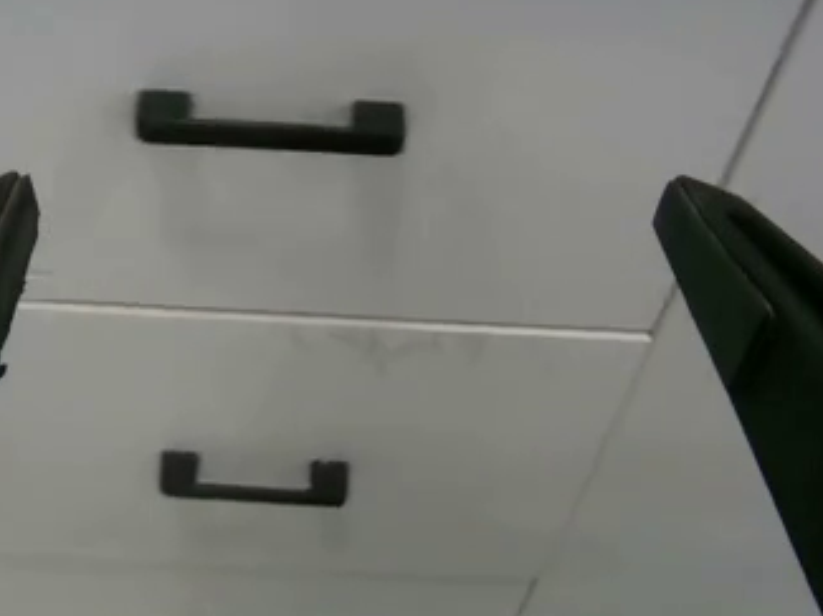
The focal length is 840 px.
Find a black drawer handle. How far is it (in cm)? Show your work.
Position in the image: (269, 135)
Edge pixels: (134, 115), (405, 130)
Size in the image = √((405 - 134)² + (130 - 115)²) = 271 px
True size ≈ 9.6 cm
Distance = focal length · true size / size in the image = 840 · 9.6 / 271 = 29.8 cm
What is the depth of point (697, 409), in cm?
41.6
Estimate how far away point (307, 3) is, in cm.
28.6
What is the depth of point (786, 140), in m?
0.321
